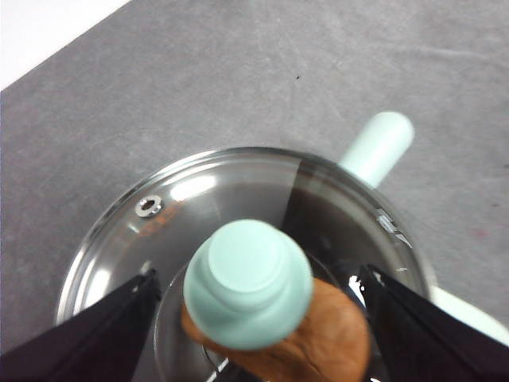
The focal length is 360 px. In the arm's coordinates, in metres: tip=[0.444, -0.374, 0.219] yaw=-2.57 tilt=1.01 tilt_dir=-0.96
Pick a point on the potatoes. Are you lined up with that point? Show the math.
Potatoes: pixel (318, 342)
Where the gripper would land if it went straight down: (263, 278)
Gap right in the picture ~ 0.020 m
Gap up in the picture ~ -0.012 m
Picture right, in the arm's axes = (cos(yaw), sin(yaw)) = (cos(-2.57), sin(-2.57)) = (-0.841, -0.541)
Picture up, in the arm's axes = (-sin(yaw), cos(yaw)) = (0.541, -0.841)
Move = gap right * picture right + gap up * picture up = 0.020 * (-0.841, -0.541) + (-0.012) * (0.541, -0.841) = (-0.023, -0.001) m
Goal = tip + move = (0.444, -0.374) + (-0.023, -0.001) = (0.421, -0.375) m
Distance to move = sqrt((-0.023)**2 + (-0.001)**2) = 0.023 m
Lined up (within 0.02 m)? 0.023 >= 0.02, so no
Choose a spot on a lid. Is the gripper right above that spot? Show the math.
Lid: pixel (200, 208)
Where the gripper would land if it went straight down: (263, 278)
Gap right in the picture ~ -0.034 m
Gap up in the picture ~ 0.055 m
Picture right, in the arm's axes = (cos(yaw), sin(yaw)) = (cos(-2.57), sin(-2.57)) = (-0.841, -0.541)
Picture up, in the arm's axes = (-sin(yaw), cos(yaw)) = (0.541, -0.841)
Move = gap right * picture right + gap up * picture up = -0.034 * (-0.841, -0.541) + 0.055 * (0.541, -0.841) = (0.058, -0.028) m
Goal = tip + move = (0.444, -0.374) + (0.058, -0.028) = (0.502, -0.402) m
Distance to move = sqrt(0.058**2 + (-0.028)**2) = 0.064 m
Lined up (within 0.02 m)? 0.064 >= 0.02, so no
